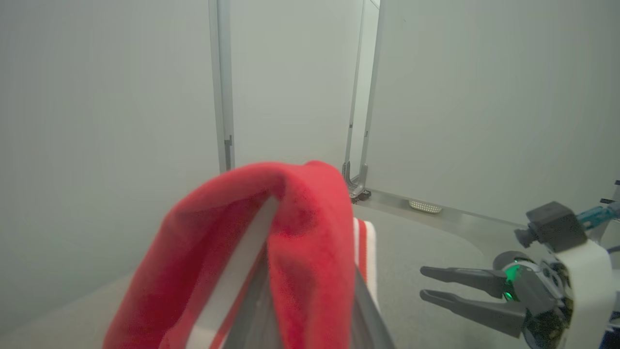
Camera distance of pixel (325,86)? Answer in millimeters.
1158 millimeters
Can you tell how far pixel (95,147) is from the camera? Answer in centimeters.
48.3 centimeters
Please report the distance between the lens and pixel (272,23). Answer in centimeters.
78.9 centimeters
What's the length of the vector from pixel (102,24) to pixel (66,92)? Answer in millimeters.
151 millimeters
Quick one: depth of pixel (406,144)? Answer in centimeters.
113.5 centimeters
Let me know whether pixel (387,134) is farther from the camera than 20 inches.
Yes
